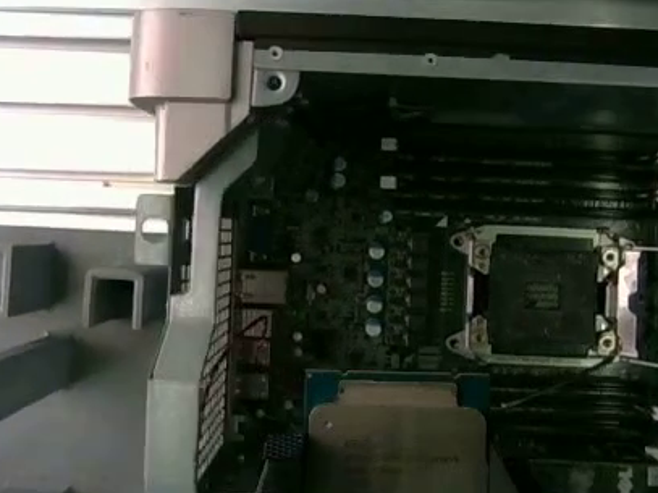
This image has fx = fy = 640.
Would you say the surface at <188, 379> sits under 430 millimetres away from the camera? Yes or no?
Yes
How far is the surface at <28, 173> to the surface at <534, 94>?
Around 295 millimetres
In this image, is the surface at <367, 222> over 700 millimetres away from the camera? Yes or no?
No
